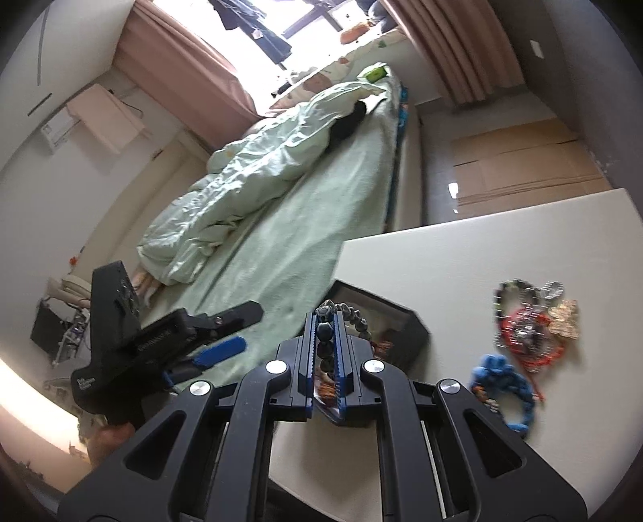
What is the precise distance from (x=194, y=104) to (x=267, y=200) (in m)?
1.787

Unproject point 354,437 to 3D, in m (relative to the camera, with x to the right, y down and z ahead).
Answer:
(0.033, 0.180, 0.197)

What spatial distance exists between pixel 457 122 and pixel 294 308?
56.53 inches

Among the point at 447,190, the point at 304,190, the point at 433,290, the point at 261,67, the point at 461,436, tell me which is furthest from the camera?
the point at 261,67

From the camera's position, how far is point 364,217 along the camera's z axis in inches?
18.83

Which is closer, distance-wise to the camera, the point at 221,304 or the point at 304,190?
the point at 221,304

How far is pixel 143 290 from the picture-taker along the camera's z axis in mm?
1115

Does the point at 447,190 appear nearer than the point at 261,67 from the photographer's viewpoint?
Yes

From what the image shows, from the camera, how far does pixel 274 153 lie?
2.494 ft

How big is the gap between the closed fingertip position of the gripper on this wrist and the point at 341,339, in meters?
0.034

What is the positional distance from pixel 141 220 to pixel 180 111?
1.095m

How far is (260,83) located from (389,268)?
249.4 centimetres

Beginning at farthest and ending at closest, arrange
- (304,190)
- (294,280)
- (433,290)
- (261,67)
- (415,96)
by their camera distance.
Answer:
(261,67)
(415,96)
(304,190)
(294,280)
(433,290)

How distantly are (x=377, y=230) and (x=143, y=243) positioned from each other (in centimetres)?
137.6

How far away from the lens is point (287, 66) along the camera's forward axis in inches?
83.10

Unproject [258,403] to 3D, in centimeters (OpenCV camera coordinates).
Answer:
(-1.8, 4.2, 6.1)

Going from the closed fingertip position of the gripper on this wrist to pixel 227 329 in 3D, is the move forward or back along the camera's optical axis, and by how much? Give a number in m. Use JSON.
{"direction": "forward", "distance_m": 0.033}

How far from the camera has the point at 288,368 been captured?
0.079 metres

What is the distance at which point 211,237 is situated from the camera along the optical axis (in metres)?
0.871

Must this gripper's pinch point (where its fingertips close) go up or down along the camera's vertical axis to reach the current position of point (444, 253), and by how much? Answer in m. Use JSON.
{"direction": "up", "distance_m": 0.041}

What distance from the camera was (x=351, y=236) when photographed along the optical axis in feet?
1.430

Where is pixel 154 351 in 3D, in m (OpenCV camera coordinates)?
(-0.103, 0.058, 0.119)

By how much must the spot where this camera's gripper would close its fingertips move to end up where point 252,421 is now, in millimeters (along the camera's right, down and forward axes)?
(-20, 7, -76)

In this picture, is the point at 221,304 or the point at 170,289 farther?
the point at 170,289

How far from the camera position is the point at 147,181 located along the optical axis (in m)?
1.840

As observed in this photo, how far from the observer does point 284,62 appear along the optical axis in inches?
82.15

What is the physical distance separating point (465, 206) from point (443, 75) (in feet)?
3.044
